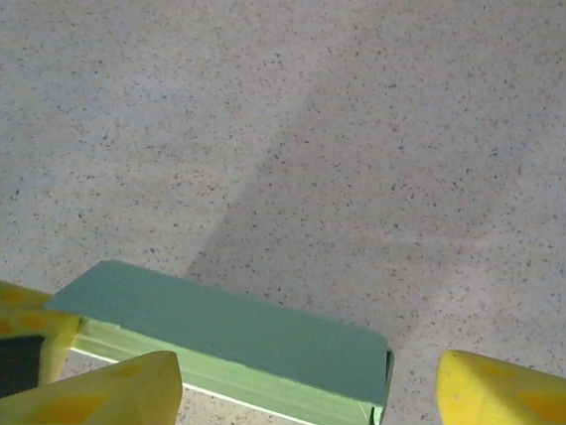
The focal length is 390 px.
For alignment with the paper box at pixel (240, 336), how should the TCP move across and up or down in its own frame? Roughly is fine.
27mm left; 39mm down
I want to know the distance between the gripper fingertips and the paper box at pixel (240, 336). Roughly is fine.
73mm
